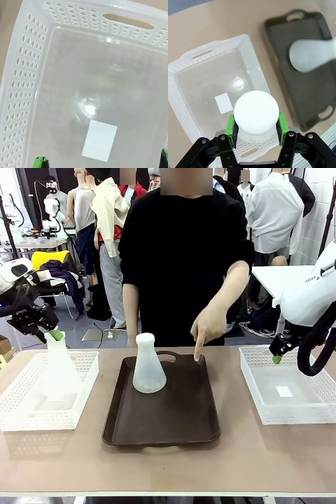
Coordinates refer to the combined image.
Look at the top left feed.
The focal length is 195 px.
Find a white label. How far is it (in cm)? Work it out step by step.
Pixel: (99, 140)
Edges: (94, 159), (104, 123)
Size in the image = √((104 − 94)² + (159 − 123)²) = 37 px
Real size ≈ 5.1 cm
Distance from the camera = focal length × real size ÷ size in the image = 195 × 5.1 ÷ 37 = 26.9 cm
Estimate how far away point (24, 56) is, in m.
0.194
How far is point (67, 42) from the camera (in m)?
0.237
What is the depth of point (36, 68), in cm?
23.3
